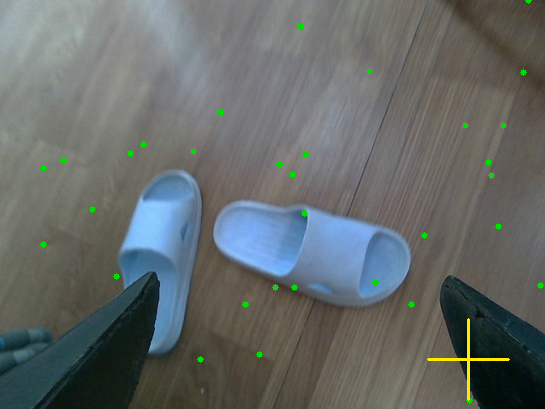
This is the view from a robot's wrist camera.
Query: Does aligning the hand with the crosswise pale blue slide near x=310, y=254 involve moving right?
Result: yes
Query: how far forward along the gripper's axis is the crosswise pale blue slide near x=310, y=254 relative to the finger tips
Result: approximately 238mm
